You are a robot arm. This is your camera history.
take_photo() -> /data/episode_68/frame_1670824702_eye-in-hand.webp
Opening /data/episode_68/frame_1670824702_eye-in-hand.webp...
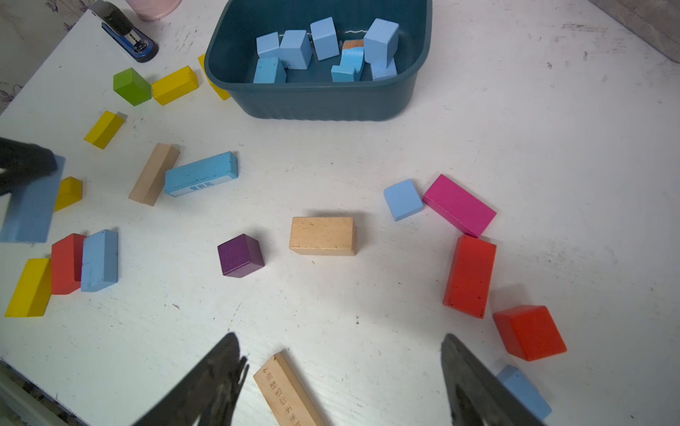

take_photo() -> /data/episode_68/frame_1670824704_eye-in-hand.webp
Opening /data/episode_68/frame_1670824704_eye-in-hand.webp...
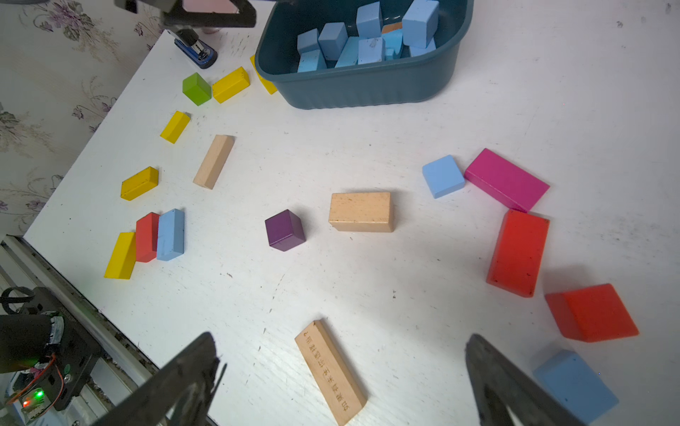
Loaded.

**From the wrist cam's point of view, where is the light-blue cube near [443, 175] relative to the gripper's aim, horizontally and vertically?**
right: 97 mm, then up: 14 mm

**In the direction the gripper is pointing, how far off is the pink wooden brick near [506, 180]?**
139 mm

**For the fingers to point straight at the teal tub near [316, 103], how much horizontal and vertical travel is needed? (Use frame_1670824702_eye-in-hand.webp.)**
left: 29 mm, then up: 70 mm

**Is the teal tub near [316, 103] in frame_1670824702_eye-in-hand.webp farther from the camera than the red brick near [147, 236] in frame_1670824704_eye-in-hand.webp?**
no

